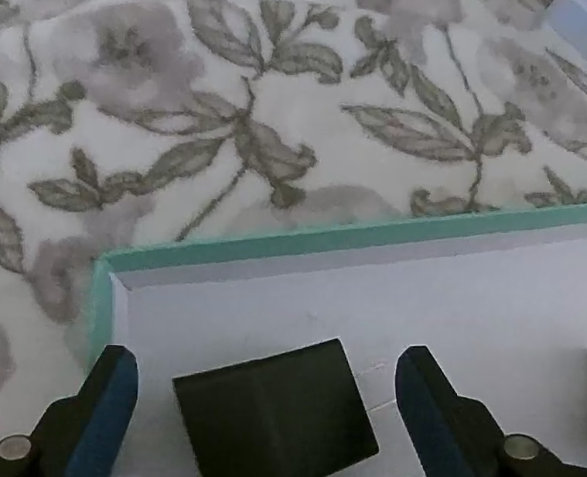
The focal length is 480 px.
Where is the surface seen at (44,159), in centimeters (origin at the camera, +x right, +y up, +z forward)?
(-10.5, 3.3, 18.0)

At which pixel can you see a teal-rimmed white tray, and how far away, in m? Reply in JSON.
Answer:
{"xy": [459, 224], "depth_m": 0.161}

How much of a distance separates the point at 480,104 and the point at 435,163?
1.94 inches

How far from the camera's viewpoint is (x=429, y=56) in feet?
0.740

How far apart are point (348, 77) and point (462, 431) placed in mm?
174

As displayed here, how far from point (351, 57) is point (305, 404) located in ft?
0.536

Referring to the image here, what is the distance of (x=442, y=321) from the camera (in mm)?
171

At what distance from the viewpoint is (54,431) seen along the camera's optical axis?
7.8 cm

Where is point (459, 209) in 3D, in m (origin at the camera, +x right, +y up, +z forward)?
(0.071, 0.012, 0.196)

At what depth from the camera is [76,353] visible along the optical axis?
154 millimetres

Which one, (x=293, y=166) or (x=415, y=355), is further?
(x=293, y=166)

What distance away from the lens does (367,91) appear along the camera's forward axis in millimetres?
214

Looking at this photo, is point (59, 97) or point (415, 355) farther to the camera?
point (59, 97)

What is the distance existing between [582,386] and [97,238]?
20.7 cm

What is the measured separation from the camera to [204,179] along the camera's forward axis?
0.186 m

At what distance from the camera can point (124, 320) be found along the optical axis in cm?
15.5

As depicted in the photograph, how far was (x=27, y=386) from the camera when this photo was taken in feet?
0.480

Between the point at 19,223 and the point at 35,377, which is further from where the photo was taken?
the point at 19,223
